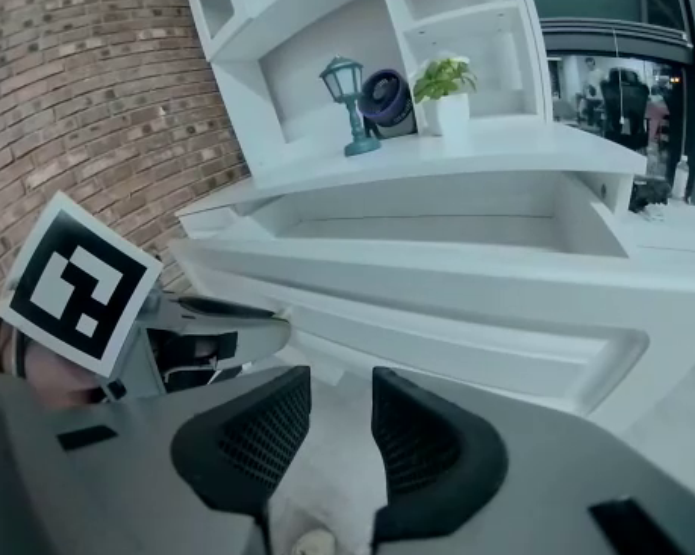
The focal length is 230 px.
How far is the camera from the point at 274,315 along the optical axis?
18.5 cm

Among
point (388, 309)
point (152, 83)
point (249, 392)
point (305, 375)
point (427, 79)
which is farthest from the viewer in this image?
point (152, 83)

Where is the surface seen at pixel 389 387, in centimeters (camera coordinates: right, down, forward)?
(1.8, 4.8, 9.5)

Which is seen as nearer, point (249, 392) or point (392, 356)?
point (249, 392)

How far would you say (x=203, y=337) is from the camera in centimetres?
11.8

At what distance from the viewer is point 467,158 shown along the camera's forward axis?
0.588 feet

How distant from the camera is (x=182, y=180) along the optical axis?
738mm

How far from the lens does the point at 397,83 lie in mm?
483

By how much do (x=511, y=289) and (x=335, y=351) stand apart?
0.127m

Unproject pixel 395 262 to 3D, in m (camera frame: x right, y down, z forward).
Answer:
(0.028, -0.009, 0.130)

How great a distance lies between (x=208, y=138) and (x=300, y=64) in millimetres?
511

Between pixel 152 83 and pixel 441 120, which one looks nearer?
pixel 441 120

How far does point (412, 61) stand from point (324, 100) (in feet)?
1.753

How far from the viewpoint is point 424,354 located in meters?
0.141

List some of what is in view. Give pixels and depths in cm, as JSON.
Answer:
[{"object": "drawer", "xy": [459, 285], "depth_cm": 11.9}]

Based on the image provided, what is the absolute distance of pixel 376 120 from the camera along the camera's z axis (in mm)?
548

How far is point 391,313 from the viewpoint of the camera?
0.142 metres

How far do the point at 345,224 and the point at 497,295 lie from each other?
357 millimetres
